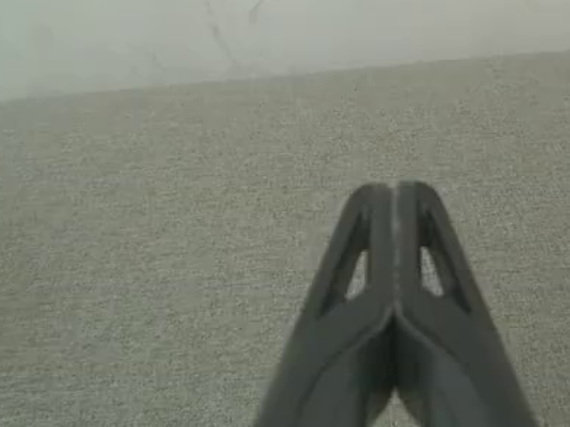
Tell me the distance from the camera to the spot at (318, 200). Tell me briefly. I'd estimate 13.8in.
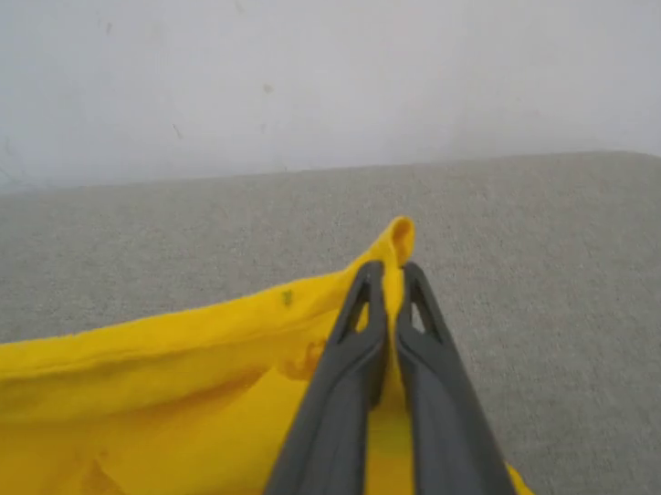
Tell me the distance from the camera to the spot at (205, 267). Tell me briefly. I'd estimate 13.9in.
